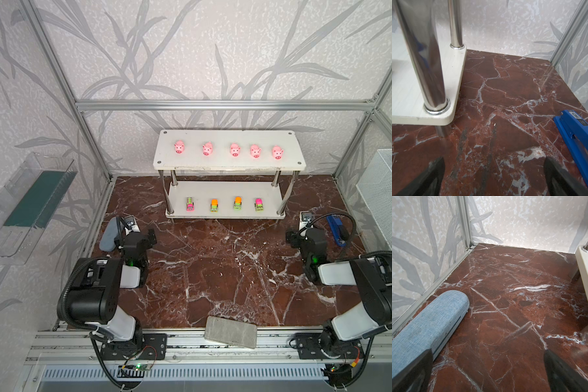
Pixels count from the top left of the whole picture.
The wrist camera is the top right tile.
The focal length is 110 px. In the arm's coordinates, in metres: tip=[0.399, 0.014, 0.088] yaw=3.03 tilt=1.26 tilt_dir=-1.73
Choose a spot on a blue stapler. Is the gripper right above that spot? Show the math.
Blue stapler: pixel (586, 141)
Going straight down, the gripper lands at: (482, 182)
Offset right in the picture ≈ 0.162 m
Offset up in the picture ≈ 0.048 m
Picture right, in the arm's axes = (cos(yaw), sin(yaw)) = (cos(3.03), sin(3.03)) = (-0.994, 0.111)
Picture up, in the arm's axes = (-sin(yaw), cos(yaw)) = (-0.111, -0.994)
Move = offset right × picture right + offset up × picture up = 0.162 × (-0.994, 0.111) + 0.048 × (-0.111, -0.994) = (-0.166, -0.030) m
New position = tip + move = (0.399, 0.014) + (-0.166, -0.030) = (0.233, -0.016) m
Length of the move = √((-0.166)² + (-0.030)²) = 0.169 m
Lined up (within 0.02 m)? 0.169 ≥ 0.02, so no
